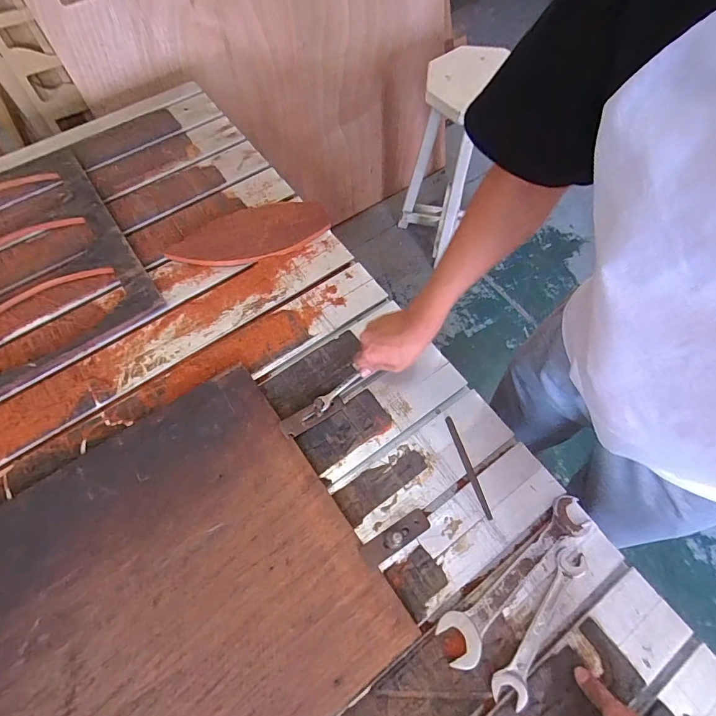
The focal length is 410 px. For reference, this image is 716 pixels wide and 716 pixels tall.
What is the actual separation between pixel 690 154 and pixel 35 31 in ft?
4.799

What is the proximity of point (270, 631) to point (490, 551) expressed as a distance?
29.0cm

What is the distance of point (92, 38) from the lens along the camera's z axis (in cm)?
99.7

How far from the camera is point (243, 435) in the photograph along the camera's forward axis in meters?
0.591

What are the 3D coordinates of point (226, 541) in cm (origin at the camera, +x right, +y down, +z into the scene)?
(-16.9, 23.6, 52.9)

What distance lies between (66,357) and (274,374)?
1.092 ft

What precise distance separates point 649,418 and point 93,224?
0.889 m

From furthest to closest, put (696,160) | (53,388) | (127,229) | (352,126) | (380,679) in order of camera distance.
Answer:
1. (352,126)
2. (127,229)
3. (53,388)
4. (380,679)
5. (696,160)

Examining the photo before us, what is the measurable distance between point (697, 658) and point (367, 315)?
2.009ft

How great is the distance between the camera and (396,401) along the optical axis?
629mm

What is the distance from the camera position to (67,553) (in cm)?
52.1

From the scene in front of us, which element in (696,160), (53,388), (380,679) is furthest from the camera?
(53,388)

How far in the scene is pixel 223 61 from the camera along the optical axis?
1185 millimetres

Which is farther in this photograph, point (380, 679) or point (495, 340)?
point (495, 340)

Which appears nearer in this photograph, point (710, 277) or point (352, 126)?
point (710, 277)

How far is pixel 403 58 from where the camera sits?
151.0 cm

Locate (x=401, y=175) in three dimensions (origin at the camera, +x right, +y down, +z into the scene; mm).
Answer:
(186, -787, 1786)

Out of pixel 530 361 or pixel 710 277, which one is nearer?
pixel 710 277

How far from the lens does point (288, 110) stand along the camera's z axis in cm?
136.0

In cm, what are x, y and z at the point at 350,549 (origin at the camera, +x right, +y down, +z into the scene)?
(-0.9, 24.5, 52.9)

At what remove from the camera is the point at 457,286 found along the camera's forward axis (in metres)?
0.544

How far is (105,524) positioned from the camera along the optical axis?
536mm

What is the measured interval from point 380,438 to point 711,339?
1.379ft
